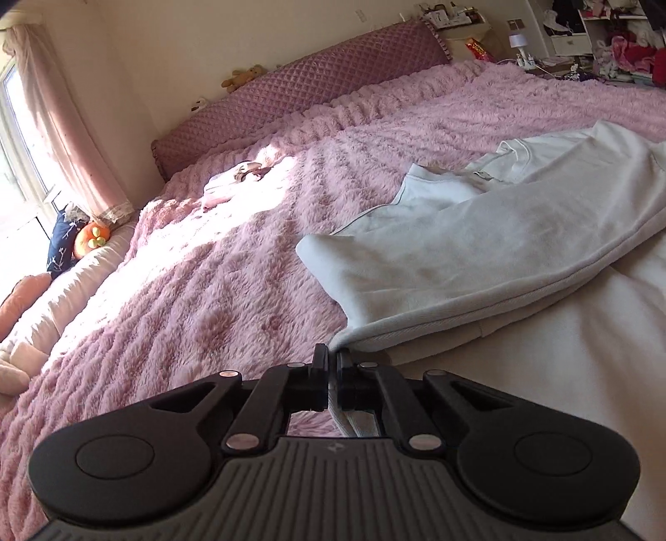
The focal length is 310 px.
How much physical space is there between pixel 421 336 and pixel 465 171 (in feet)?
1.069

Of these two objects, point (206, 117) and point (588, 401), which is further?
point (206, 117)

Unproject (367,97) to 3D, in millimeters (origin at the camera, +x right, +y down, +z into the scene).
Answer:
(181, -977, 1481)

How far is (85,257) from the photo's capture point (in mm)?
1022

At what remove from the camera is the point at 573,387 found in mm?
114

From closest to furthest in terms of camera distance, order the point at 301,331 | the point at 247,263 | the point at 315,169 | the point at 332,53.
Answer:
the point at 301,331 < the point at 247,263 < the point at 315,169 < the point at 332,53

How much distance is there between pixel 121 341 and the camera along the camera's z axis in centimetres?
39.3

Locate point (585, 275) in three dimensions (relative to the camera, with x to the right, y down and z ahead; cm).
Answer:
(16.5, -0.1, 15.5)

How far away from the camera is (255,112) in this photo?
1.683m

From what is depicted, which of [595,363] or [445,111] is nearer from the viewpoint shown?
[595,363]

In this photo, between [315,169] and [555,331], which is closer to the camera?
[555,331]

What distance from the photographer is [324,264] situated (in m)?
0.265

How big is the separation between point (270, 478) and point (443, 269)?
0.653 feet

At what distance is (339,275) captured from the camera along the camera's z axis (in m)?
0.236

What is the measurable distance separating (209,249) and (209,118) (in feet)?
5.138

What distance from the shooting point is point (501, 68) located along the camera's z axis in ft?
3.456

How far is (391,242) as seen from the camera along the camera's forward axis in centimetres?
27.5

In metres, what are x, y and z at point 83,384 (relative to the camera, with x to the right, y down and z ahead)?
(-0.383, 0.163, 0.338)

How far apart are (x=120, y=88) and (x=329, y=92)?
1.464 meters

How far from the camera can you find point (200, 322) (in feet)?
1.086

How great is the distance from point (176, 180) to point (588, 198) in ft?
5.493

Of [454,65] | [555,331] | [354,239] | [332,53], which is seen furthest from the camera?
[332,53]

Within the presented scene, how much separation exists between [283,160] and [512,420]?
136.8 cm
